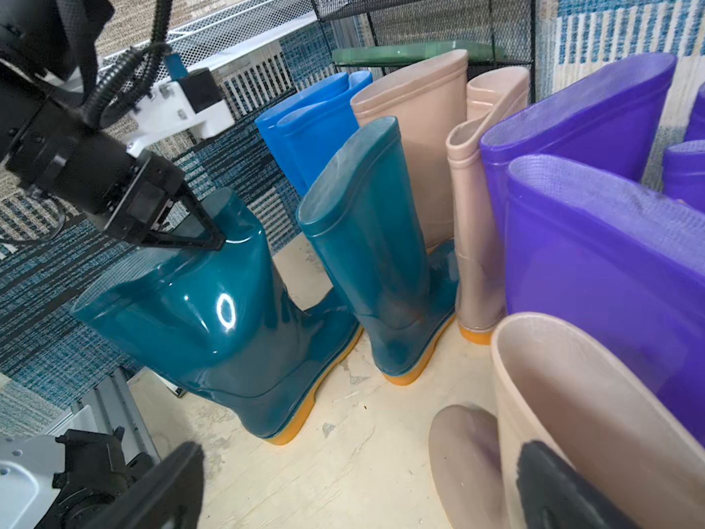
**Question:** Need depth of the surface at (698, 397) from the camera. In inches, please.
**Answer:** 6 in, roughly.

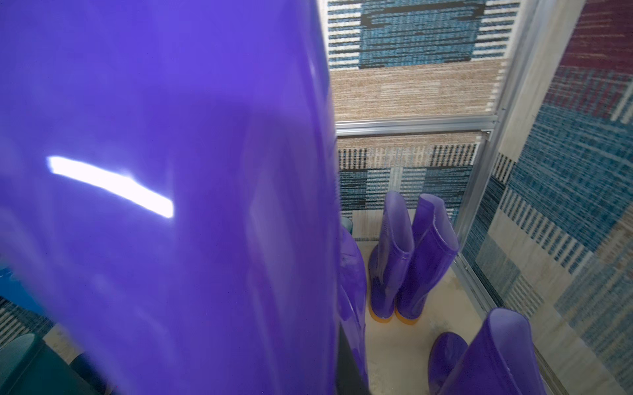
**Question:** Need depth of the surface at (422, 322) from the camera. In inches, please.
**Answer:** 21 in, roughly.

